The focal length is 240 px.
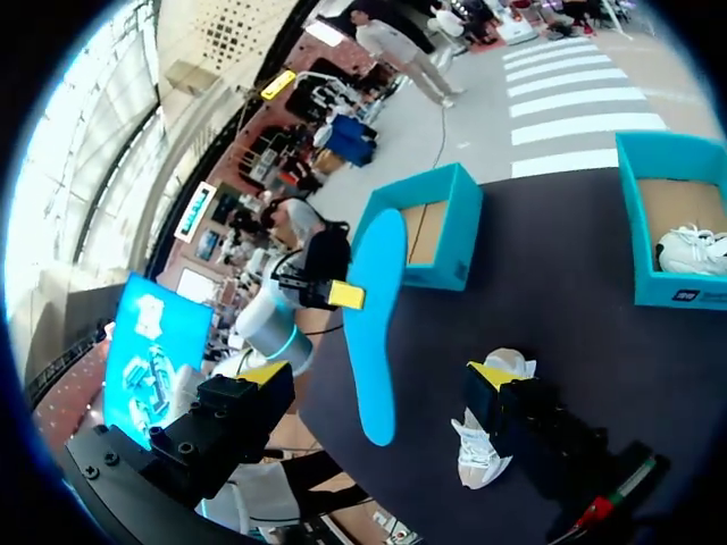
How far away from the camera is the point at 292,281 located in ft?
0.957

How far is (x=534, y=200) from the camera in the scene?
48.0 cm

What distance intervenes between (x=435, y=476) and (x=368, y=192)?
301.8 centimetres

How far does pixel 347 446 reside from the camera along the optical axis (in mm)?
623

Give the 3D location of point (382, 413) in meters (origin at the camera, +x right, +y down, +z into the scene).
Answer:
(0.003, 0.141, 0.223)

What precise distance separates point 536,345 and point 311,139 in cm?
644.4

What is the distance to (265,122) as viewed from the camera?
5112 millimetres

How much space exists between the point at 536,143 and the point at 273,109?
660.9cm

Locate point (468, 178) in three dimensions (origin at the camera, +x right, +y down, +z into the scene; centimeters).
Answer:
(23.3, -26.3, 55.7)

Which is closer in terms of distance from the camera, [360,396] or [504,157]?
[360,396]

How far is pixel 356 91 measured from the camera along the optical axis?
3997 mm

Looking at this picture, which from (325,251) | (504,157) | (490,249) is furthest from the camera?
(504,157)

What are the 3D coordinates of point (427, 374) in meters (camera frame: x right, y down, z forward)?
(0.118, 0.231, 0.545)

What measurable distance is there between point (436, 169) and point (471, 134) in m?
1.861

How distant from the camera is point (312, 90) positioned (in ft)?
12.588

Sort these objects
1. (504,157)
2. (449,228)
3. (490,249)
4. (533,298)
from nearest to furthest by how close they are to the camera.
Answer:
(533,298) → (449,228) → (490,249) → (504,157)

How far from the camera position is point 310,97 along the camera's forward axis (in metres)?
4.023

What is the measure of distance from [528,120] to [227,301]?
4.559m

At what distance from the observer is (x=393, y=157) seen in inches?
112.16

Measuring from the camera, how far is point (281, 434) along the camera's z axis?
229.6cm

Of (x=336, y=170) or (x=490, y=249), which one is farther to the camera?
(x=336, y=170)

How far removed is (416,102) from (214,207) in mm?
5560

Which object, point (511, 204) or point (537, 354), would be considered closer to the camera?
point (537, 354)
